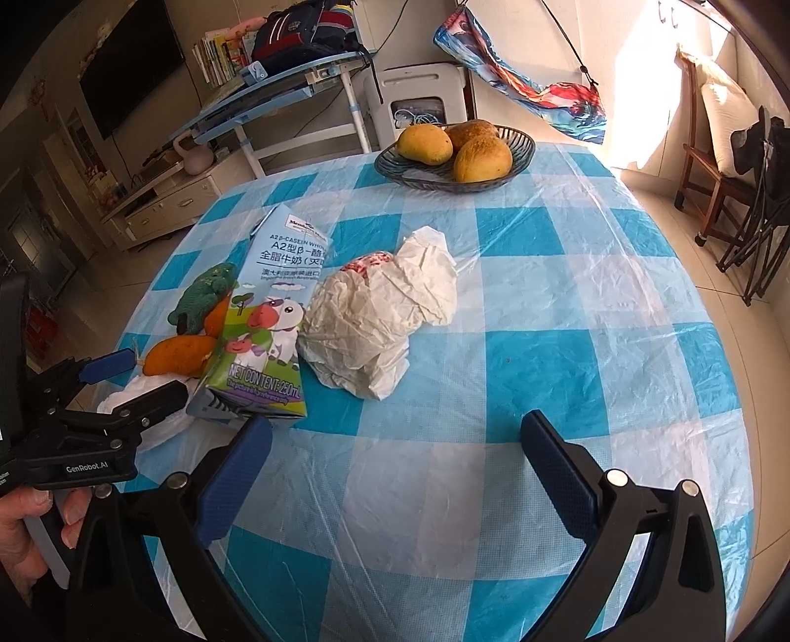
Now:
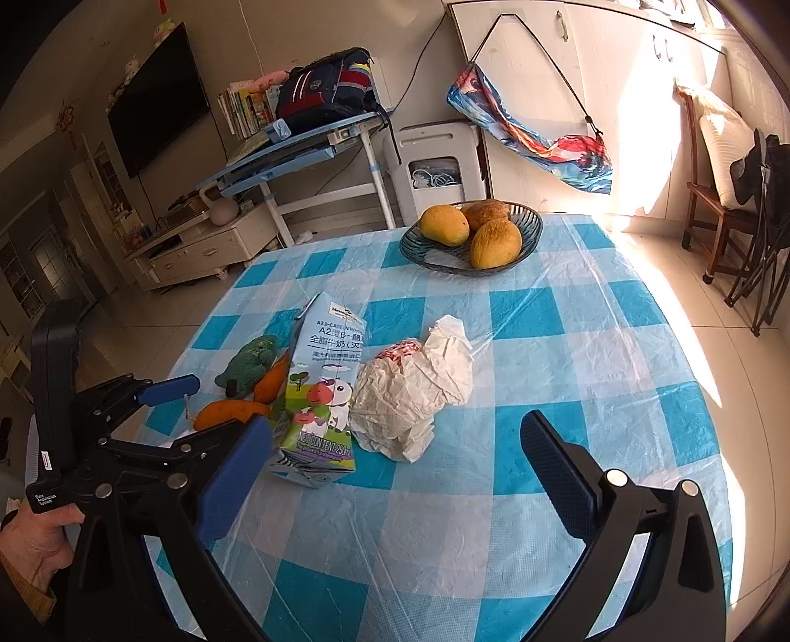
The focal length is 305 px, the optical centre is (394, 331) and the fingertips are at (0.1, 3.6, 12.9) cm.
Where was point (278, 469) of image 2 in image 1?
[215, 415]
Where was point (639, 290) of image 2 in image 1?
[645, 220]
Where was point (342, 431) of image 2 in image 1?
[288, 364]
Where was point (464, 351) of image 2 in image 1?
[446, 264]
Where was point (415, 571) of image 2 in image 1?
[388, 543]
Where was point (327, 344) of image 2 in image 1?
[280, 260]
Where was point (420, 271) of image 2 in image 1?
[397, 190]
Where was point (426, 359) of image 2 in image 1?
[399, 269]
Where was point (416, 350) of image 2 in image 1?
[387, 260]
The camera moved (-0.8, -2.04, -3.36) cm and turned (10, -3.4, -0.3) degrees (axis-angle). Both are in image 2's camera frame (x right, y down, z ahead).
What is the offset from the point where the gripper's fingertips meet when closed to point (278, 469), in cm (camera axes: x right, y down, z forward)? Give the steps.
Same point in image 1: (215, 415)
Lens distortion: too large to triangulate
Estimated depth ≈ 14.1 cm
Right of the camera ≈ -6.2 cm
Down from the camera ≈ 7.3 cm
From the fingertips = (right, down, depth) - fingertips = (-6.2, 7.3, 14.1) - (0.1, 3.6, 12.9) = (-6.3, 3.7, 1.2) cm
Would the fingertips close on that exact spot? no
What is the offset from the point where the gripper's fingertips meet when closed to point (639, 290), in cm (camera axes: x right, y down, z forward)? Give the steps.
Same point in image 1: (645, 220)
Lens distortion: too large to triangulate
Estimated depth ≈ 20.0 cm
Right of the camera ≈ 21.3 cm
Down from the camera ≈ -3.6 cm
From the fingertips = (right, down, depth) - fingertips = (21.3, -3.6, 20.0) - (0.1, 3.6, 12.9) = (21.2, -7.2, 7.1) cm
Would the fingertips close on that exact spot? no
